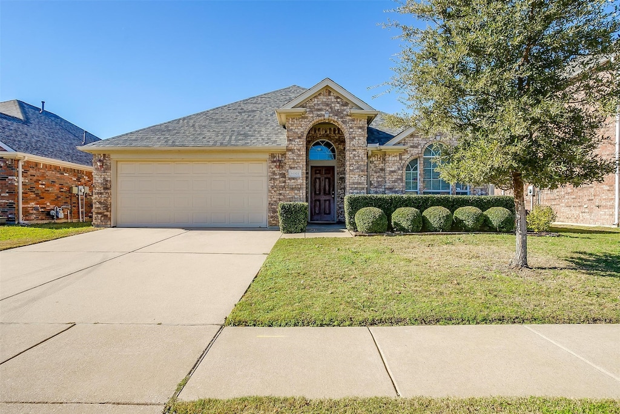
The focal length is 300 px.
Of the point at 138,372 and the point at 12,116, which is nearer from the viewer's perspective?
the point at 138,372

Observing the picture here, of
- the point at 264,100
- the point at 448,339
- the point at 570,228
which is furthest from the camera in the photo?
the point at 264,100

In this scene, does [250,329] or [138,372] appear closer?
[138,372]

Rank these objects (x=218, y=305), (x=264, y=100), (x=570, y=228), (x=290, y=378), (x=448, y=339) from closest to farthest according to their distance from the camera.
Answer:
(x=290, y=378) → (x=448, y=339) → (x=218, y=305) → (x=570, y=228) → (x=264, y=100)

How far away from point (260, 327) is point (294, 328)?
0.38 meters

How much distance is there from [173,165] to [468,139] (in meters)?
10.8

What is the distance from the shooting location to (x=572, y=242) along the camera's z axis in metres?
8.09

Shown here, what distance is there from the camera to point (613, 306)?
383cm

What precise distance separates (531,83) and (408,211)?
552cm

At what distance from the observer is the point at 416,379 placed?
2418 millimetres

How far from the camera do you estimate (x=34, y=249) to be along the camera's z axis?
301 inches

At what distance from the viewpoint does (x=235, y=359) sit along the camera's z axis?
2.71 metres

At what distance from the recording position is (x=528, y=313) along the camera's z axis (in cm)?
360

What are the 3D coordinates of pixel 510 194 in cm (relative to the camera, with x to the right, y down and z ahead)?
(770, -46, 1165)

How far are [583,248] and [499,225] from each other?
283cm

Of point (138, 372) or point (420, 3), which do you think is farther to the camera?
point (420, 3)

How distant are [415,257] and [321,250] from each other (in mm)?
2128

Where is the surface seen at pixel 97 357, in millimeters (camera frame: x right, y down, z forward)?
(-1922, 1365, 2750)

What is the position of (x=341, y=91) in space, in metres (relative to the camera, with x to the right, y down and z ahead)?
(1.15, -4.28, 11.23)

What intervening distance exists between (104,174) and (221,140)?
4.88 m

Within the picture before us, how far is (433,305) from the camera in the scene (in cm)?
384

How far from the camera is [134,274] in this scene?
5.46 metres

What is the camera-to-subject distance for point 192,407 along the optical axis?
2078mm
